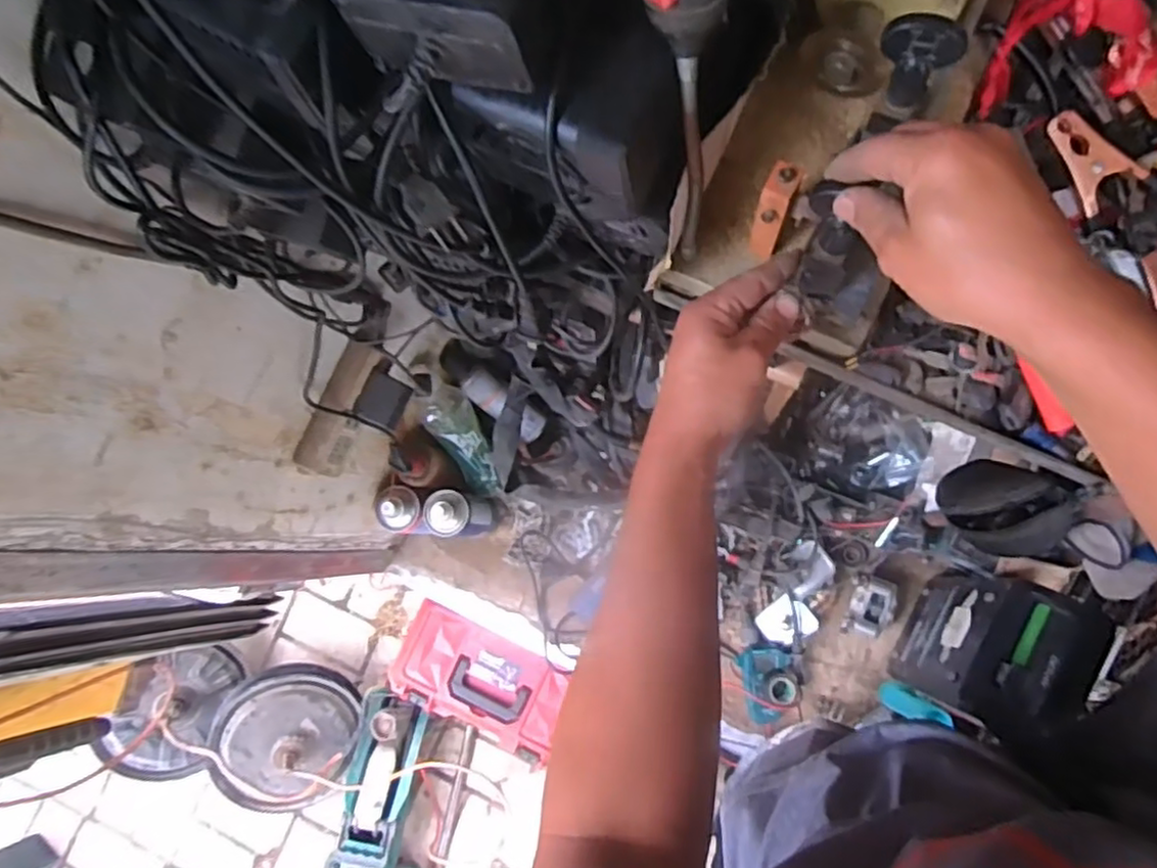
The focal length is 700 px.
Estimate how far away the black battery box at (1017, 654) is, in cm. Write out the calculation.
Edge pixels: (914, 608), (1091, 691)
Physical size ≈ 23.9 cm
Apparent size = √((1091 - 914)² + (691 - 608)²) = 195 px
Depth = focal length · physical size / apparent size = 700 · 23.9 / 195 = 85.8 cm
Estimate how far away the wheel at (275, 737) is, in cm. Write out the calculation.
Edge pixels: (208, 738), (356, 737)
Physical size ≈ 27.8 cm
Apparent size = √((356 - 208)² + (738 - 737)²) = 148 px
Depth = focal length · physical size / apparent size = 700 · 27.8 / 148 = 131.5 cm
